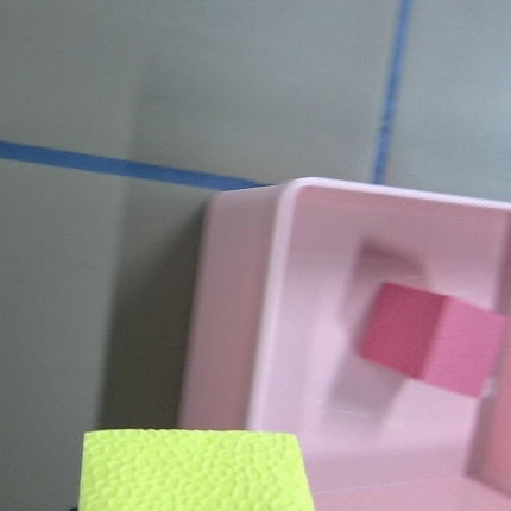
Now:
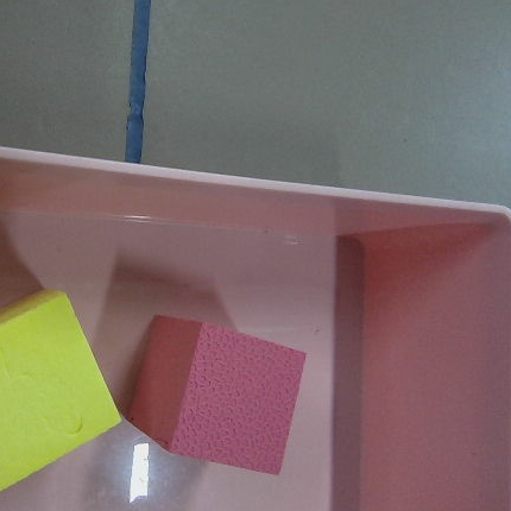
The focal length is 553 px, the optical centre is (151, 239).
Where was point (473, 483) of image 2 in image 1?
out of view
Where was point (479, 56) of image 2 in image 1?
out of view
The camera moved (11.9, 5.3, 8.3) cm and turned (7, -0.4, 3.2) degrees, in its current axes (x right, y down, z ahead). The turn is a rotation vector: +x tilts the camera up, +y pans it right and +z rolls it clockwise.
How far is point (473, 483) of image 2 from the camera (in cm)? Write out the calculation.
Same point in image 1: out of view, so can't triangulate
Depth ~ 29.0 cm
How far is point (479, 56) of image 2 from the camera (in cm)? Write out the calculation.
Same point in image 1: out of view, so can't triangulate
Depth ~ 42.3 cm
